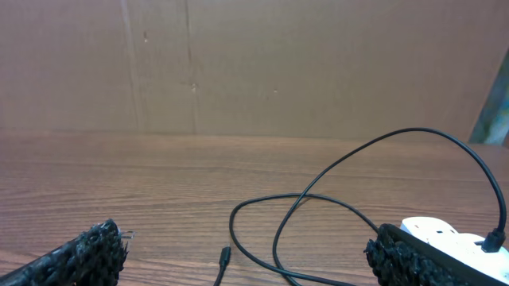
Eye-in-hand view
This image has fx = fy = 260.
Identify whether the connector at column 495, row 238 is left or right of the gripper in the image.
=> right
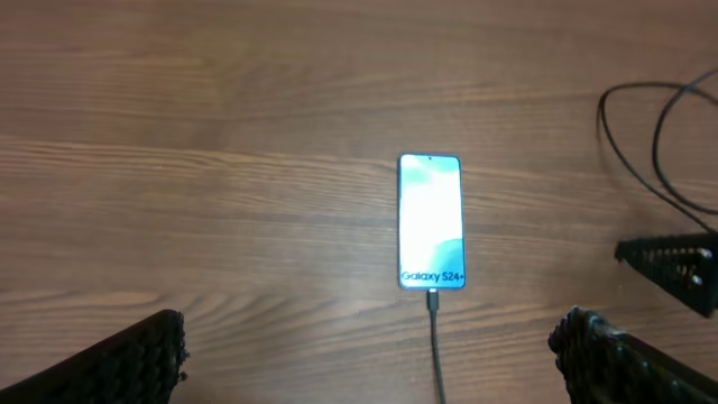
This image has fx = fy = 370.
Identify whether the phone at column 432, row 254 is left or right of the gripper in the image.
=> right
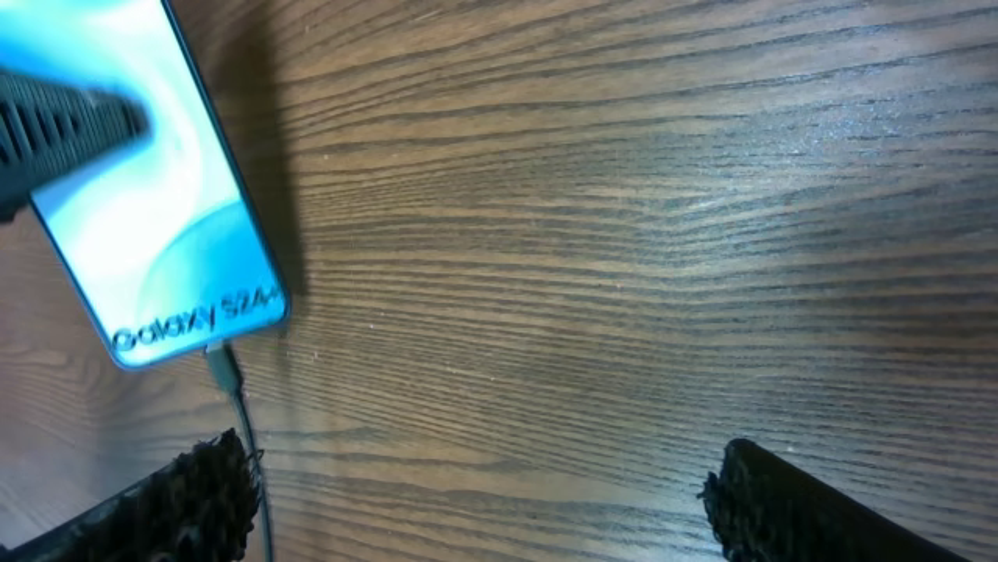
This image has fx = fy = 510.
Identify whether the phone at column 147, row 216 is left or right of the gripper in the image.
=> left
